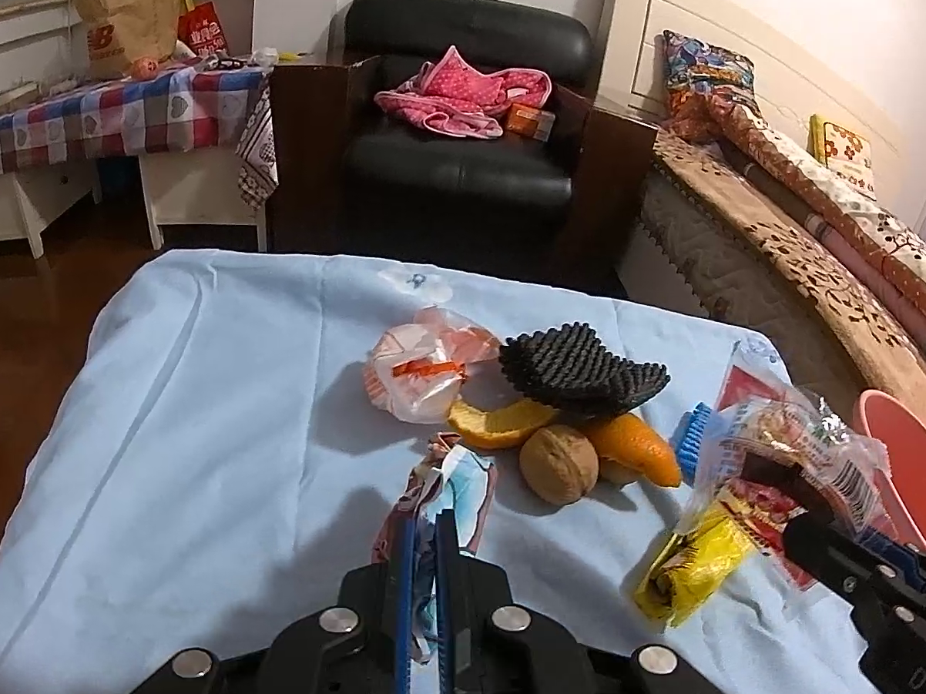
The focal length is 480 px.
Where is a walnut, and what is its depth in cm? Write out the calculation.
Pixel: (559, 469)
Opposite edges: (533, 492), (586, 438)
Apparent size = sqrt((586 - 533)^2 + (492 - 438)^2) = 76 px
Physical size: about 3.6 cm
Depth = focal length * physical size / apparent size = 480 * 3.6 / 76 = 22.7 cm
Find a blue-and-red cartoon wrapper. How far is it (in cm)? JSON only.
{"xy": [454, 493], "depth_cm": 14.6}
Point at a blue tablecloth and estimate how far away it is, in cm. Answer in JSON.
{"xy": [189, 454], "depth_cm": 21.4}
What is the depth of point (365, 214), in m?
1.09
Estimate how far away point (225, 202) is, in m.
1.13
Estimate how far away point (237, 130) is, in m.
0.96
